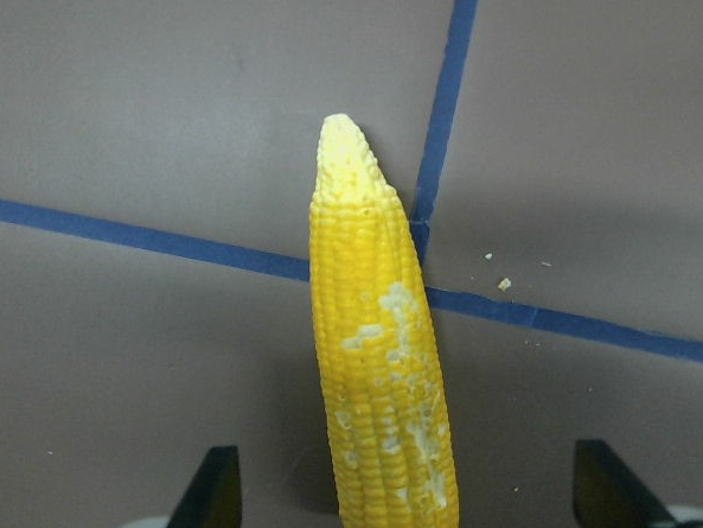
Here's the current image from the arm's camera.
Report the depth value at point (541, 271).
The camera is 245 millimeters from point (541, 271).
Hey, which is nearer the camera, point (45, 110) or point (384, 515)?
point (384, 515)
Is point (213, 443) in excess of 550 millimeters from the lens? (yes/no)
No
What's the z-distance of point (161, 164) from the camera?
It's about 246 millimeters away.
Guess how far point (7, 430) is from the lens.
Its depth is about 264 millimeters.
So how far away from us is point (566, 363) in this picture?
I'd say 250 millimeters.
